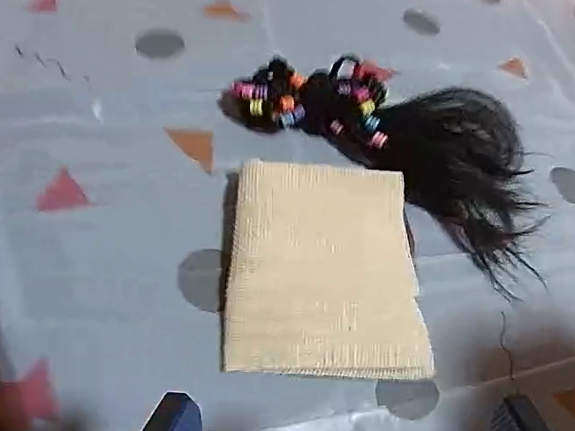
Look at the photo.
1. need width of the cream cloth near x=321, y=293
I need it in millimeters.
85 millimeters
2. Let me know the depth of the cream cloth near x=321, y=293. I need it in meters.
0.233 meters
